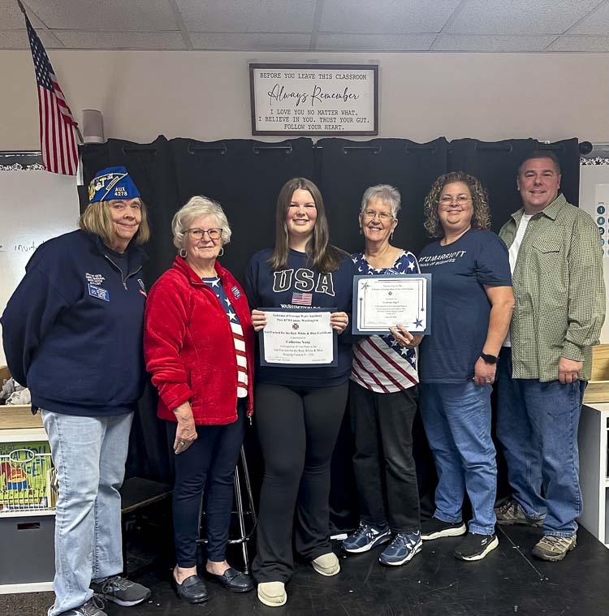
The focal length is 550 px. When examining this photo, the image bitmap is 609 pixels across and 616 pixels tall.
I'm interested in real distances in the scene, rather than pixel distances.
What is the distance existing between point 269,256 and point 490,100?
5.29ft

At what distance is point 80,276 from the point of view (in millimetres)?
1955

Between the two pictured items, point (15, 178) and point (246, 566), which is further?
point (15, 178)

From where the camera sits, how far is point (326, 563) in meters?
2.35

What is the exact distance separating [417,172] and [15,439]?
7.37ft

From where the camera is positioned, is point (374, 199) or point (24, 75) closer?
point (374, 199)

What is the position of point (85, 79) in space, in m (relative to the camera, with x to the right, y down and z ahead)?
(-1.12, -1.18, 2.85)

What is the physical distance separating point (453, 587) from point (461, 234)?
4.91 feet

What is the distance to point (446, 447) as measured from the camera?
2.63m

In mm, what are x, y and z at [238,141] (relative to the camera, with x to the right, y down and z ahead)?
(-331, -832, 2771)

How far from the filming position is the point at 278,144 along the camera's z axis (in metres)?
2.79

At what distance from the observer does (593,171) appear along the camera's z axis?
301cm

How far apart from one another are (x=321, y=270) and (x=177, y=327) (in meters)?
0.62

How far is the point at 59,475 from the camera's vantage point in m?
1.97

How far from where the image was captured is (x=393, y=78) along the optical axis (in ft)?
9.69

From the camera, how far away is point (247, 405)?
2.21 metres

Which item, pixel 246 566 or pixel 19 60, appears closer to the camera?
pixel 246 566

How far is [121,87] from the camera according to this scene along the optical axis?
113 inches

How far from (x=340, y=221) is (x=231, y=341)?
100 centimetres

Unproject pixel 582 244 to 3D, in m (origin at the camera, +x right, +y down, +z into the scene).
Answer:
(1.22, -0.28, 2.43)

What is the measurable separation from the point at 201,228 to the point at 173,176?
29.1 inches
